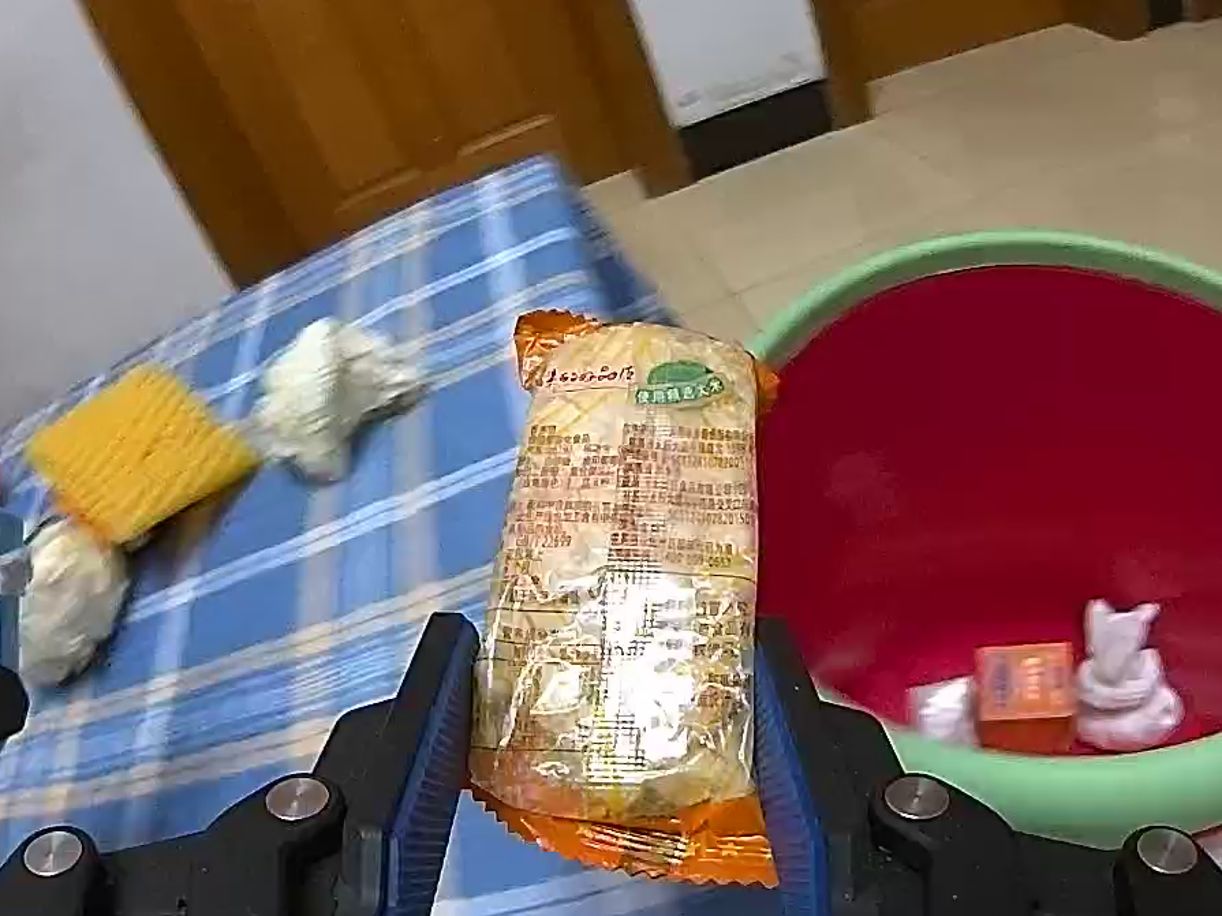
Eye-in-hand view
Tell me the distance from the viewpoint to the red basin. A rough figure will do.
129 millimeters.
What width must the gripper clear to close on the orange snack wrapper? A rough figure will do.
38 millimeters.
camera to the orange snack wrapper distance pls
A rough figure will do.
116 millimeters.
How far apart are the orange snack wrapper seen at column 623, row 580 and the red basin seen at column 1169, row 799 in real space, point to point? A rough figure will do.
122 millimeters.
